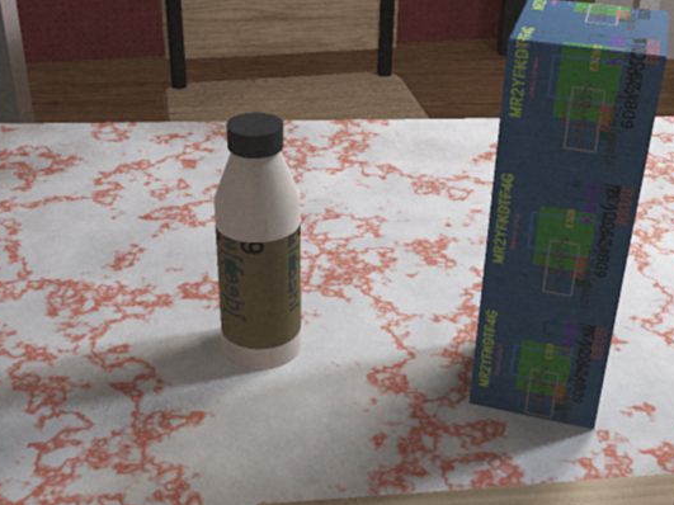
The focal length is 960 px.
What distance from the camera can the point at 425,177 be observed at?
0.77 meters

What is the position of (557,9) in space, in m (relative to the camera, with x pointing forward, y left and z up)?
(0.464, -0.107, 0.118)

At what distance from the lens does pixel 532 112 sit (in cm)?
44.0

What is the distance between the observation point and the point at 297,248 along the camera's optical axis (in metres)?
0.54

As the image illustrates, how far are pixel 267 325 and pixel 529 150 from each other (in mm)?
184

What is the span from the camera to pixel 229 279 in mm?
535

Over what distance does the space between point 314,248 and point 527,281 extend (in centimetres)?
22.2

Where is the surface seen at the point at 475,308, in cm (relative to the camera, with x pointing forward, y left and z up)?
(61.6, -8.9, -3.6)

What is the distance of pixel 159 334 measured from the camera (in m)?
0.59

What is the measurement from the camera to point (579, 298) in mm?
482

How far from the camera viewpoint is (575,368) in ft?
1.65

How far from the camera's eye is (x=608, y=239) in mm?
461

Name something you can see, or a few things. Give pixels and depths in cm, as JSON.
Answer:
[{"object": "bottle", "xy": [258, 246], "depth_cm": 51.7}, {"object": "box", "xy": [564, 203], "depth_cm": 45.8}]
